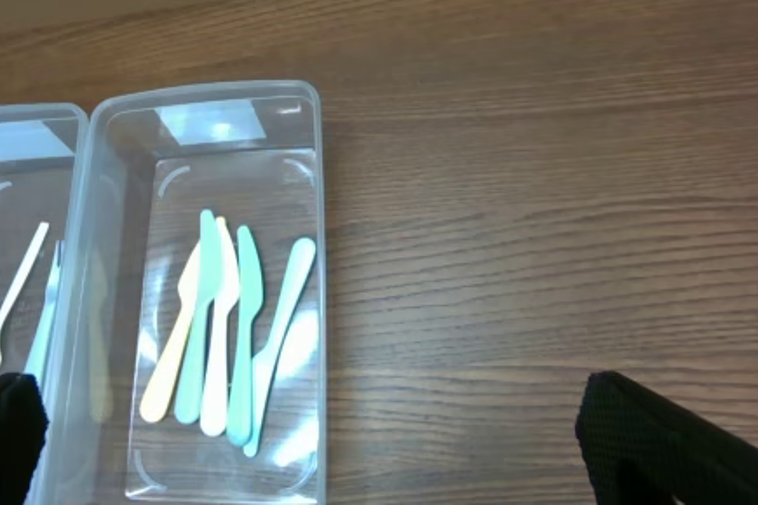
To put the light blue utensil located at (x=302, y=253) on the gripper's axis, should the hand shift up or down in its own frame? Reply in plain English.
To aim directly at the light blue utensil located at (x=302, y=253), the end effector must shift, in its own frame, down.
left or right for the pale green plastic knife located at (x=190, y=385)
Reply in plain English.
The side of the gripper that the pale green plastic knife located at (x=190, y=385) is on is the left.
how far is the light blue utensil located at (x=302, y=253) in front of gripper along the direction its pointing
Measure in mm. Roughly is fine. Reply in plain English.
The gripper's remaining advance to be level with the light blue utensil located at (x=302, y=253) is 339 millimetres.
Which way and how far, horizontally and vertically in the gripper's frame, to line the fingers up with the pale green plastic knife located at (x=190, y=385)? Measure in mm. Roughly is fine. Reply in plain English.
The in-plane displacement from the gripper axis to the pale green plastic knife located at (x=190, y=385) amounts to 92 millimetres left and 260 millimetres down.
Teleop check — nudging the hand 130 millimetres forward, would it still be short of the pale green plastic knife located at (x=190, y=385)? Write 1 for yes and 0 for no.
1
